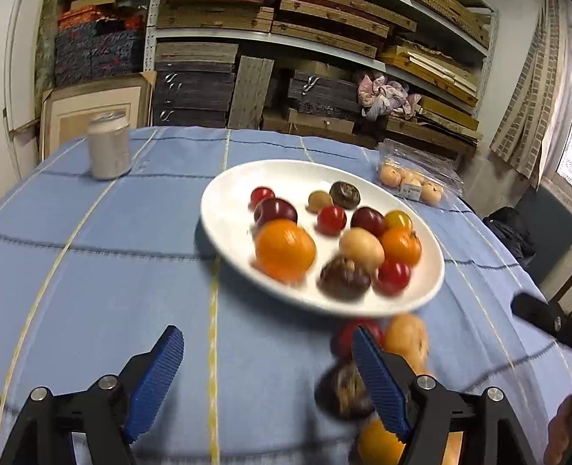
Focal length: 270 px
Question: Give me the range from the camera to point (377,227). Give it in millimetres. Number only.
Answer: 259

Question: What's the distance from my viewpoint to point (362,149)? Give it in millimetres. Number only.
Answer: 614

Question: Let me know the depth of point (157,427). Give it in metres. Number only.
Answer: 0.107

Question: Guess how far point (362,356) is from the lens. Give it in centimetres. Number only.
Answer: 10.0

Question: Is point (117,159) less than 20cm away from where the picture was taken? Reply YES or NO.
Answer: NO

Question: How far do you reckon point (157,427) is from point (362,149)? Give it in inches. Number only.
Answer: 25.6

